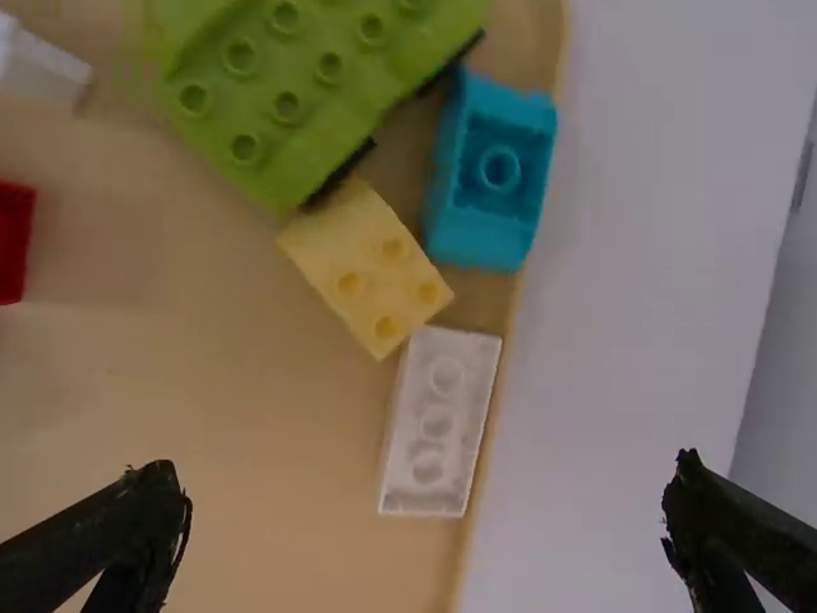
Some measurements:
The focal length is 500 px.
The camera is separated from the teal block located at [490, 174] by 155 millimetres.
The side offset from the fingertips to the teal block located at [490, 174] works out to 22 millimetres right.
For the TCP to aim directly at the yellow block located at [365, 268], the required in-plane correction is 16 millimetres left and 20 millimetres up.
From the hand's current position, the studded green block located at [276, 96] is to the left.
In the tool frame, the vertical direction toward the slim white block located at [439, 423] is down.
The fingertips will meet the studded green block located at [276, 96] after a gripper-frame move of 38 millimetres left, 66 millimetres up and 71 millimetres forward.
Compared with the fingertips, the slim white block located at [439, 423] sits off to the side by 6 millimetres right.
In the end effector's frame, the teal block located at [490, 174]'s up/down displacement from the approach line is 43 millimetres up.
